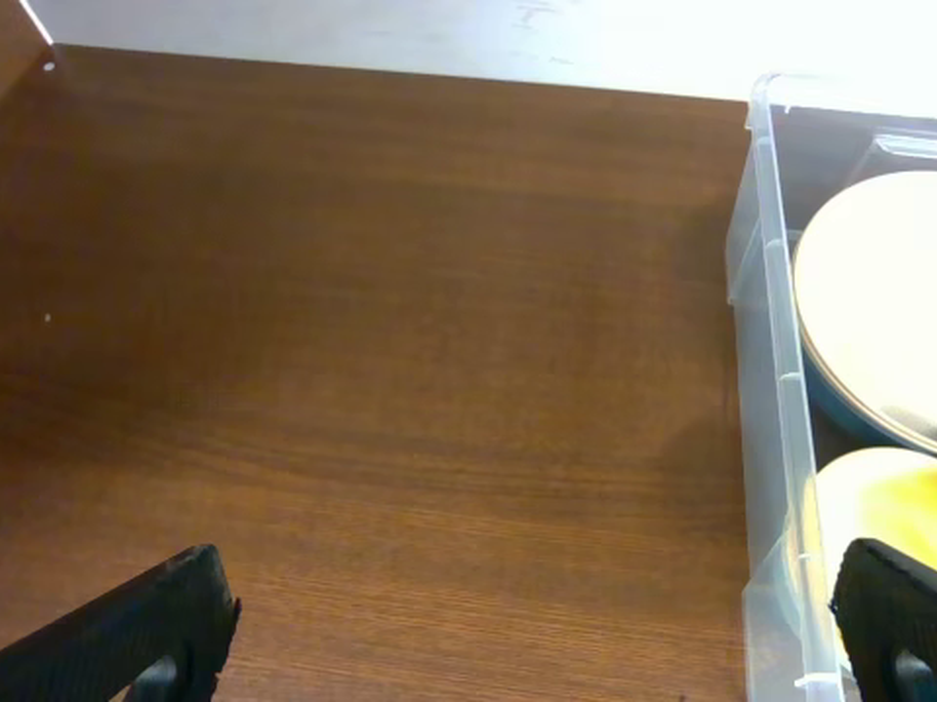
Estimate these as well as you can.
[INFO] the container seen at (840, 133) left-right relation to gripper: right
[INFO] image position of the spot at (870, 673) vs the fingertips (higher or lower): lower
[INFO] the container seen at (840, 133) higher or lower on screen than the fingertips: higher
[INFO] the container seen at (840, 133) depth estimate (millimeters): 412
